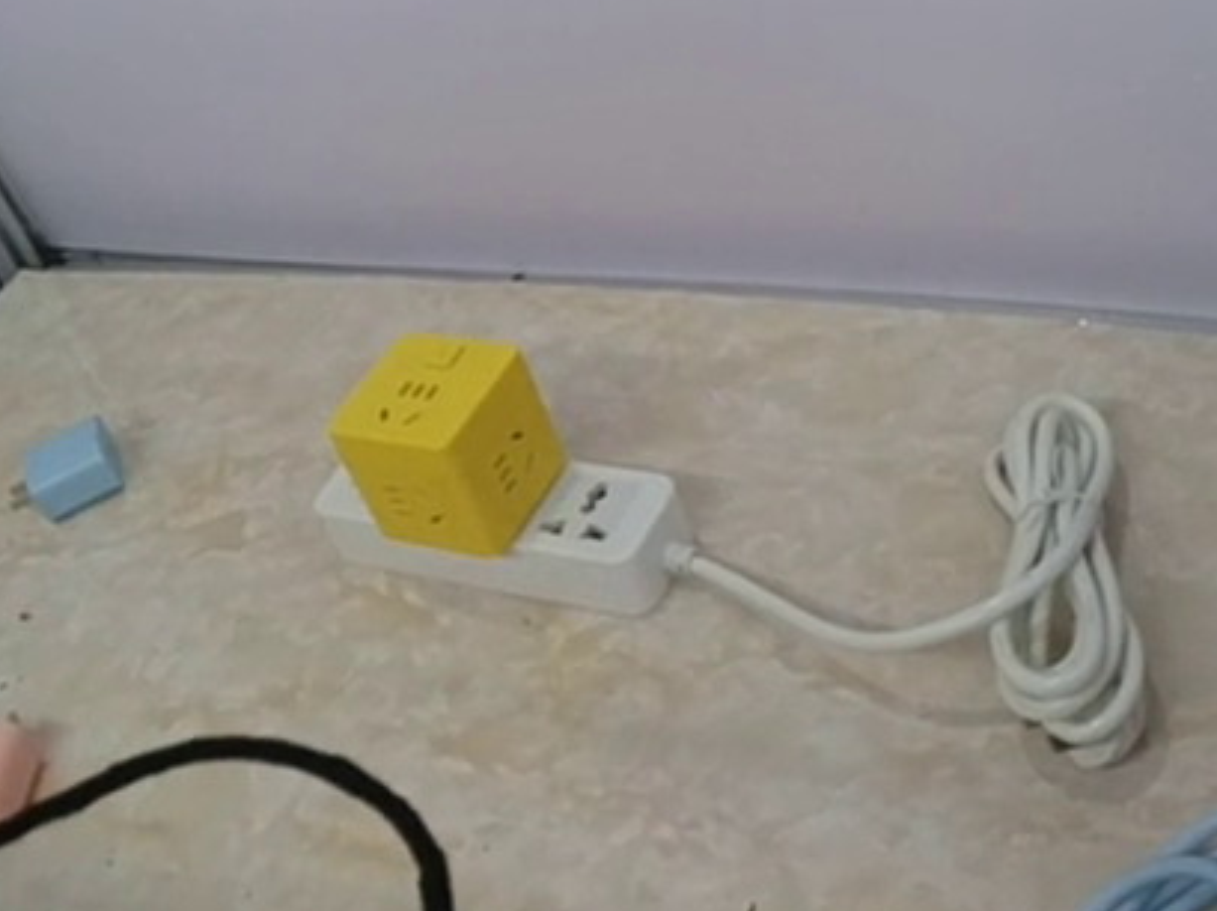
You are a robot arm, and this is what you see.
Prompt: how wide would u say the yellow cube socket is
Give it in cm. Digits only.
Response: 7.6

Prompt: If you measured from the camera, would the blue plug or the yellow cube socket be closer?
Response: yellow cube socket

